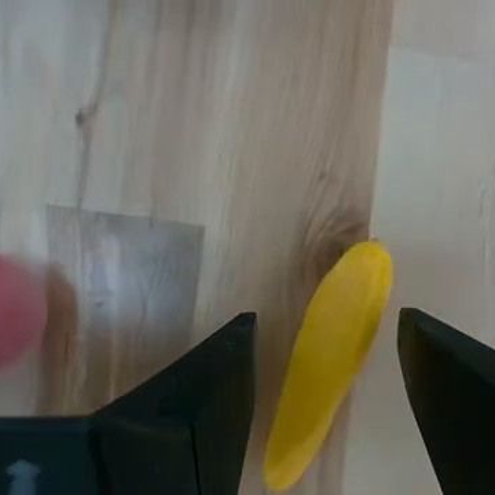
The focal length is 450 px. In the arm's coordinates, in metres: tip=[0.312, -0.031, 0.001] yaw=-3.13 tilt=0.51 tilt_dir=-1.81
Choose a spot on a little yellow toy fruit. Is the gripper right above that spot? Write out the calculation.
Little yellow toy fruit: at (345, 307)
Going straight down, the gripper lands at: (326, 329)
Gap right in the image ≈ 0.004 m
Gap up in the image ≈ 0.005 m
Image right, in the arm's axes = (cos(yaw), sin(yaw)) = (cos(-3.13), sin(-3.13)) = (-1.000, -0.012)
Image up, in the arm's axes = (-sin(yaw), cos(yaw)) = (0.012, -1.000)
Move = gap right · image right + gap up · image up = 0.004 · (-1.000, -0.012) + 0.005 · (0.012, -1.000) = (-0.004, -0.005) m
Target = tip + move = (0.312, -0.031) + (-0.004, -0.005) = (0.308, -0.036) m
Length of the move = √((-0.004)² + (-0.005)²) = 0.006 m
Lined up (within 0.02 m)? 0.006 < 0.02, so yes
